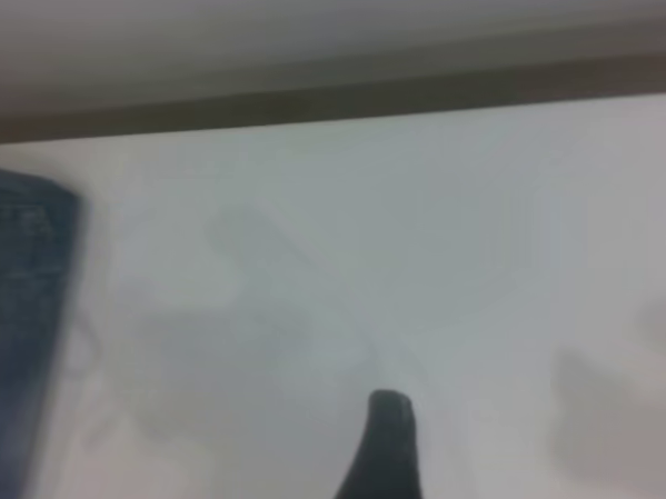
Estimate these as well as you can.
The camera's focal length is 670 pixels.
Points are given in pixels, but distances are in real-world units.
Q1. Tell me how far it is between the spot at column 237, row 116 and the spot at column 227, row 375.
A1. I get 0.236 m.

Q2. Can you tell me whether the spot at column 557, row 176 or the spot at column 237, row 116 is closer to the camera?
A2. The spot at column 557, row 176, by the look of it.

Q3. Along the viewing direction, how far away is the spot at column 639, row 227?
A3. About 0.380 m.

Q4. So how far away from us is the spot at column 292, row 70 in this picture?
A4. Maybe 0.532 m.

